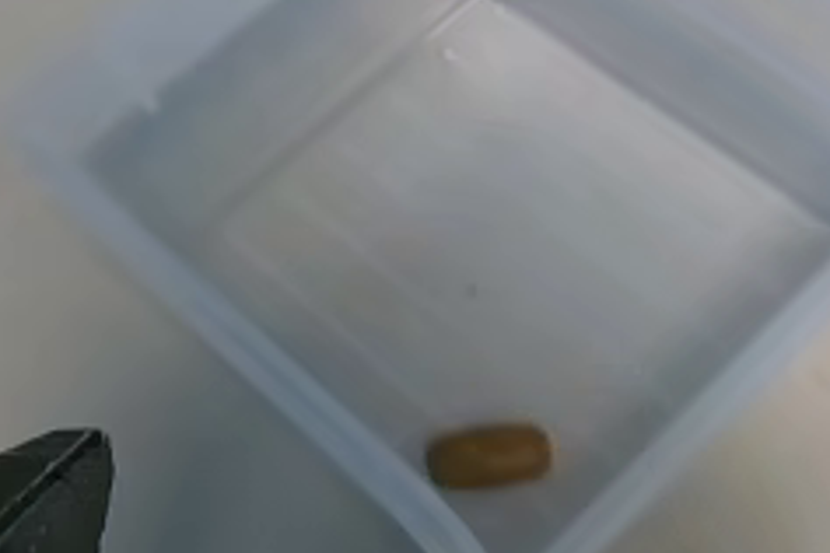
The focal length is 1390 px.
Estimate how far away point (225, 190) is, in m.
0.270
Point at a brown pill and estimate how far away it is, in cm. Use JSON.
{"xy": [485, 456], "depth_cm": 22.8}
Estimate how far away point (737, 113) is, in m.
0.253
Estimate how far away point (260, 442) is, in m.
0.244
